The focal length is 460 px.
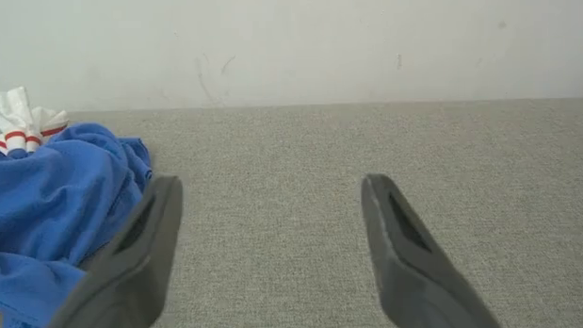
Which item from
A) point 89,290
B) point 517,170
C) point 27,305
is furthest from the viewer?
point 517,170

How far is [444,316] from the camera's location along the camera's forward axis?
0.236 feet

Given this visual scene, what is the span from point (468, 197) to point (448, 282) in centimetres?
28.3

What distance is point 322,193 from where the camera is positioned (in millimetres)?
348

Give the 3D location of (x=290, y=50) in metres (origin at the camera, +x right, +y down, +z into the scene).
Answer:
(-0.002, -0.147, 0.598)

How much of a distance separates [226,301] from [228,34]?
15.58 inches

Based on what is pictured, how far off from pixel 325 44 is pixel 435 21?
14.2cm

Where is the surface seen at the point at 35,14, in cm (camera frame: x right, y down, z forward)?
(-32.0, -18.5, 56.1)

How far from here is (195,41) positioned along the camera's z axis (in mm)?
589

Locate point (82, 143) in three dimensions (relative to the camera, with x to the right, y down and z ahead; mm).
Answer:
(-144, -14, 319)

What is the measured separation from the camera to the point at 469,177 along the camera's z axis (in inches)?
14.24

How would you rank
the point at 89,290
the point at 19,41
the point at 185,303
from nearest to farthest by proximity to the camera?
the point at 89,290 → the point at 185,303 → the point at 19,41

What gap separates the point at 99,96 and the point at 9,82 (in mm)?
120

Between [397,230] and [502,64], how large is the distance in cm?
60.5

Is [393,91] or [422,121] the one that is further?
[393,91]

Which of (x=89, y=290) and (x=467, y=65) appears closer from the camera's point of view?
(x=89, y=290)

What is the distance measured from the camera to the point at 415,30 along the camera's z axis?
58.4cm

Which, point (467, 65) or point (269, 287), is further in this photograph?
point (467, 65)

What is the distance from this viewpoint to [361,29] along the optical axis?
0.581 metres

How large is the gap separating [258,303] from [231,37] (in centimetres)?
40.0

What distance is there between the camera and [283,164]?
385 millimetres

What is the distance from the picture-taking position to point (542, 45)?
598mm

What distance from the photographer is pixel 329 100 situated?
641 mm
